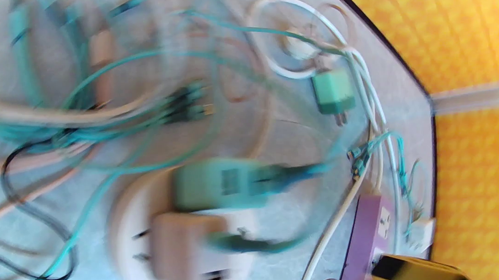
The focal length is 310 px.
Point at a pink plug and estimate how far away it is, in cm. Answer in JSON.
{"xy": [186, 252], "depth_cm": 14.1}
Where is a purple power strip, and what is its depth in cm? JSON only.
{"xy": [369, 220], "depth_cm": 32.2}
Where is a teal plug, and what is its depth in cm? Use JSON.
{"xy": [214, 188], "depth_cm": 14.9}
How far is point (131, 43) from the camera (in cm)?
20.6
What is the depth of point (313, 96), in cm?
31.1
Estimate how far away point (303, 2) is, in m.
0.324
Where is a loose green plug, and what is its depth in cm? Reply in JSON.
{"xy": [332, 93], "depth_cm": 29.2}
